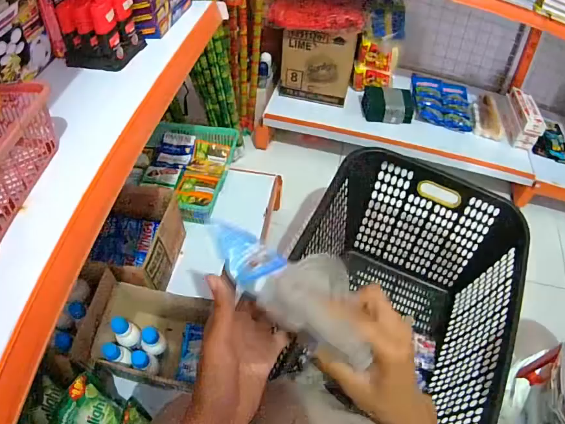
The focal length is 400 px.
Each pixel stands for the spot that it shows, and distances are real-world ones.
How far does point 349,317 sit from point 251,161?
39.12 inches

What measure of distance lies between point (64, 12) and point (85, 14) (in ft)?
0.201

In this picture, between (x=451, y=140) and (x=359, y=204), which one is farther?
(x=451, y=140)

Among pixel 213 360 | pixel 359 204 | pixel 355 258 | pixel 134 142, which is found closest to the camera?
pixel 213 360

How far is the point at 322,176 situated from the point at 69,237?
901 millimetres

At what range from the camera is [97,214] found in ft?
1.204

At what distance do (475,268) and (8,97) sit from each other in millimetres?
978

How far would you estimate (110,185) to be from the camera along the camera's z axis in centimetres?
39.0

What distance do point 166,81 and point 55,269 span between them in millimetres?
294

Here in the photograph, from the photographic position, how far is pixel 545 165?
110.9 centimetres

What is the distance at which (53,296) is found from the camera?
0.308 meters

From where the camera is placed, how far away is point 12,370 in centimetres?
25.2

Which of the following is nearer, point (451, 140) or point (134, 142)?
point (134, 142)

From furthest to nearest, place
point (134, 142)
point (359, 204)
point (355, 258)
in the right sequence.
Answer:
point (355, 258), point (359, 204), point (134, 142)

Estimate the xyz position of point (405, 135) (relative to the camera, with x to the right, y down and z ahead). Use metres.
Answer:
(0.362, -0.216, 1.105)

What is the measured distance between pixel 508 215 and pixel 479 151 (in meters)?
0.433

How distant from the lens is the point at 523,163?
43.30 inches

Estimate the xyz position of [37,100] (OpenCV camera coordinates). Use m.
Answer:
(-0.234, -0.105, 0.318)

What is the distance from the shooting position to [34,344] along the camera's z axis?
28.3 centimetres

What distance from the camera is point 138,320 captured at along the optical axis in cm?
75.2

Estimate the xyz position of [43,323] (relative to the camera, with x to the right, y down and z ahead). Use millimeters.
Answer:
(-208, 105, 298)

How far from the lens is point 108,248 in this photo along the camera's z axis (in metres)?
0.788
